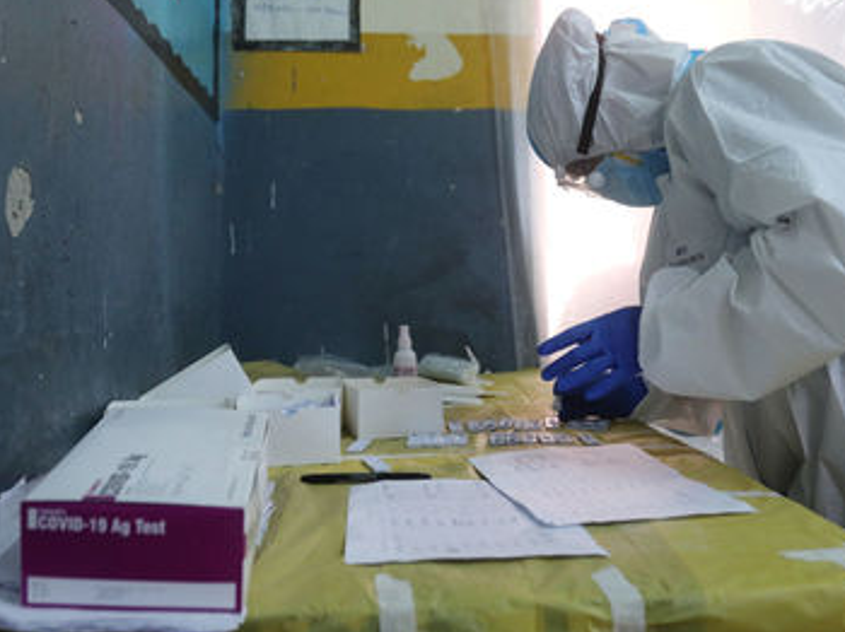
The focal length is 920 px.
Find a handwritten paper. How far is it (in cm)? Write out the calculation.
Position in the image: (599, 486)
Edge pixels: (476, 469), (752, 510)
Size in pixels = √((752 - 476)² + (510 - 469)²) = 279 px
Actual size ≈ 29.1 cm
Distance = focal length × actual size / size in pixels = 920 × 29.1 / 279 = 96.0 cm
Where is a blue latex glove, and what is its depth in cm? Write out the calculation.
Position in the image: (595, 355)
Edge pixels: (546, 379), (640, 314)
Size in pixels = √((640 - 546)² + (379 - 314)²) = 114 px
Actual size ≈ 16.5 cm
Distance = focal length × actual size / size in pixels = 920 × 16.5 / 114 = 133.2 cm
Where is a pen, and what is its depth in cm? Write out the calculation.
Position in the image: (358, 478)
Edge pixels: (300, 478), (428, 476)
Size in pixels = √((428 - 300)² + (478 - 476)²) = 128 px
Actual size ≈ 13.7 cm
Distance = focal length × actual size / size in pixels = 920 × 13.7 / 128 = 98.5 cm
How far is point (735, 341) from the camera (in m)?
1.104
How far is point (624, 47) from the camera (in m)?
1.362
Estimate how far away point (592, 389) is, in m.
1.320
